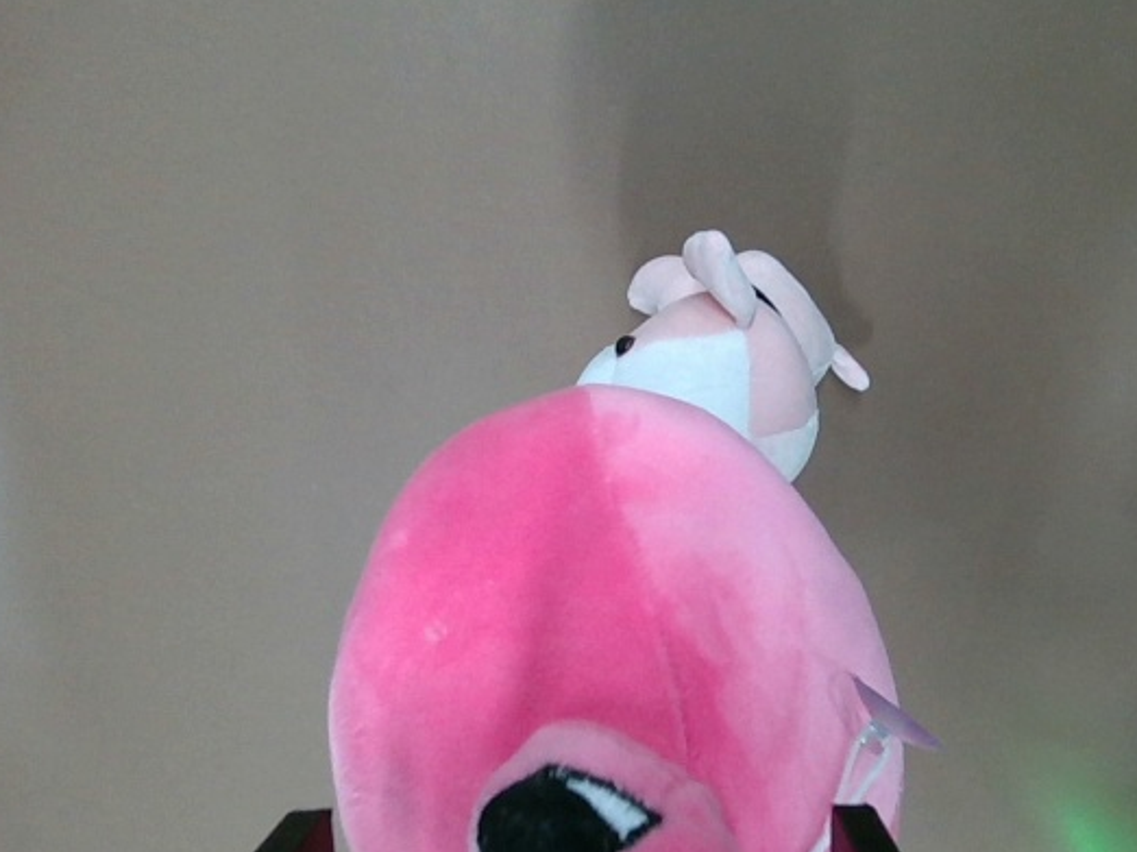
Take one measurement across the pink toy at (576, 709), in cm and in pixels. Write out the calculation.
Physical size ≈ 12.0 cm
Endpoints: (332, 709), (896, 709)
Apparent size = 896 - 332 = 564 px
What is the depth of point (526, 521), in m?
0.177
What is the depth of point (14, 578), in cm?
57.4
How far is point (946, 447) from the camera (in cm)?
55.5
